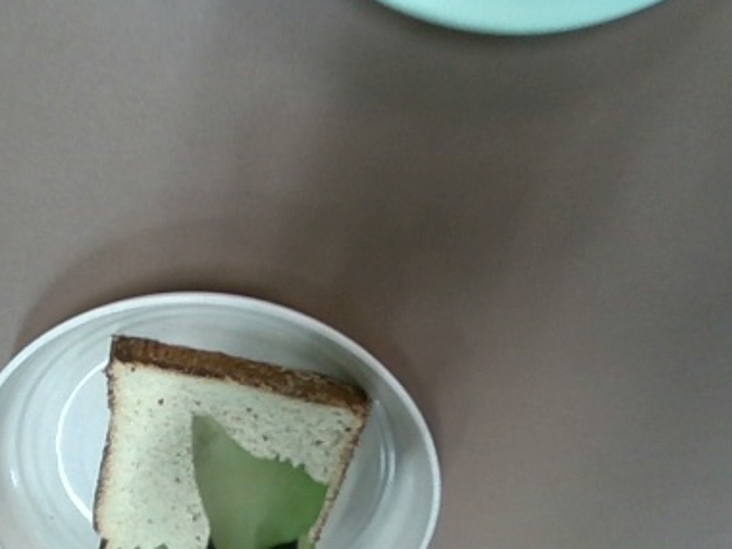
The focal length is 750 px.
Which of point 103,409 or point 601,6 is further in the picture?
point 103,409

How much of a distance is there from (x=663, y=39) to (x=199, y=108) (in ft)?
0.533

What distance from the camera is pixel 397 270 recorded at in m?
0.297

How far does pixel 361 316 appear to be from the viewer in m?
0.305

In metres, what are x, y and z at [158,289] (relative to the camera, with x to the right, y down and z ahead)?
(-0.083, 0.006, 0.293)

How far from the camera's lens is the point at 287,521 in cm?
14.4

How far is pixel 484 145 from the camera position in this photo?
0.277 m

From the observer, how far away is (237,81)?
0.854 feet

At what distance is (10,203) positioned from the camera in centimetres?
27.3

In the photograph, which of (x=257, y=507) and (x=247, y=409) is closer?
(x=257, y=507)

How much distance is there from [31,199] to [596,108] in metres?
0.210

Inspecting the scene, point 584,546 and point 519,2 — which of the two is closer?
point 519,2

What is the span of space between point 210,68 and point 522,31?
4.11 inches

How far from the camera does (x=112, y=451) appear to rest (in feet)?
1.003

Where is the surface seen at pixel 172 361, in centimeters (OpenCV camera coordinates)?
(-7.7, 3.4, 28.9)

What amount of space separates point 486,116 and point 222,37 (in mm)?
97

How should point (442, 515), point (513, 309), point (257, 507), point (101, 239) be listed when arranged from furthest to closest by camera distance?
point (442, 515), point (513, 309), point (101, 239), point (257, 507)

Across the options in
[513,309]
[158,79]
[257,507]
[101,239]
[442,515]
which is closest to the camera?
[257,507]

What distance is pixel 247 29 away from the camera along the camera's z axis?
0.253 metres

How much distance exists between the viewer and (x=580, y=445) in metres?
0.342

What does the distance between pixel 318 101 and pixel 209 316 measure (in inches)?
3.56

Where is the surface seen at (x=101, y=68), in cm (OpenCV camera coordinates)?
(-9.3, -7.2, 25.5)

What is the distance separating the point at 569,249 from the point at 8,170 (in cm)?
21.6
